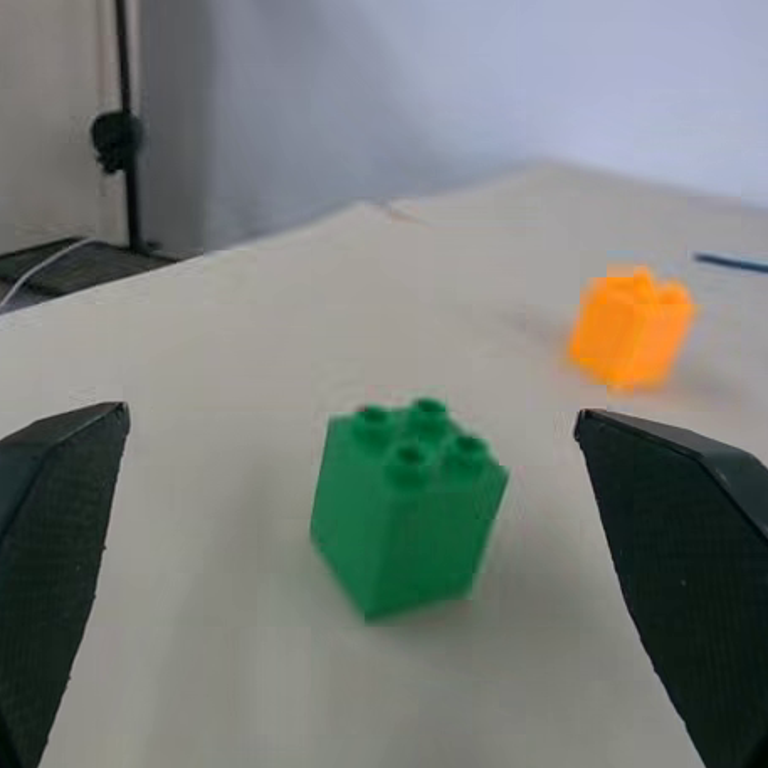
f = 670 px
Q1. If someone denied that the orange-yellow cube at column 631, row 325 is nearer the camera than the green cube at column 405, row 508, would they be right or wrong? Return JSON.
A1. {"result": "right"}

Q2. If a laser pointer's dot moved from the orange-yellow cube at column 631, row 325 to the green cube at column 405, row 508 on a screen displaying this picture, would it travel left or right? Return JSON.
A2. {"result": "left"}

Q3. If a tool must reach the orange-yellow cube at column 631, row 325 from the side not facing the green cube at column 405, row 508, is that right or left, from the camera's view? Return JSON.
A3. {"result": "right"}

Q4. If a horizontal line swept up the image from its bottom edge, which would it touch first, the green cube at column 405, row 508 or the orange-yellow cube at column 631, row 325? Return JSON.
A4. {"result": "the green cube"}

